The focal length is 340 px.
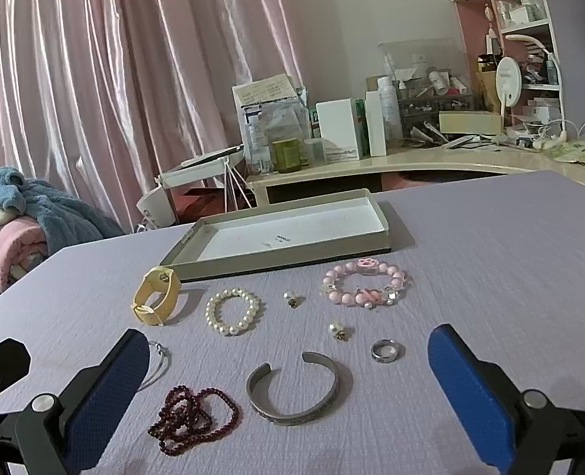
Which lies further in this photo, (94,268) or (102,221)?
(102,221)

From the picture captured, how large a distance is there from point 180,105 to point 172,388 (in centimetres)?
121.3

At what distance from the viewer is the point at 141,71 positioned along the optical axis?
1114 millimetres

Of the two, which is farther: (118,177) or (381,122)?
(118,177)

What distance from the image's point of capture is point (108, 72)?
3.592 feet

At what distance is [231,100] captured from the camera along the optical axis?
122.5cm

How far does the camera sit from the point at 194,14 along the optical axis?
107.6 cm

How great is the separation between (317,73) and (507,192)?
934 mm

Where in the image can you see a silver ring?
(386, 349)

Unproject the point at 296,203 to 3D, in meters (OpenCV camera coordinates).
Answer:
(0.006, -0.058, 0.568)

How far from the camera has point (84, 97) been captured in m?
1.142

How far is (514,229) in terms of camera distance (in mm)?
366

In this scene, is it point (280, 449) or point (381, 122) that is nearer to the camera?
point (280, 449)

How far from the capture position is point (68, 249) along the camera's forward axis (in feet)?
2.338

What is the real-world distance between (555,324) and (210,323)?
0.317m

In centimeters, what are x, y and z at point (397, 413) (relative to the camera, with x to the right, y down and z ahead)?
(6.8, 11.3, 18.8)

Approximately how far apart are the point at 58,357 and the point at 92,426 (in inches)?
13.13

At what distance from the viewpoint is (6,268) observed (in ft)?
2.679
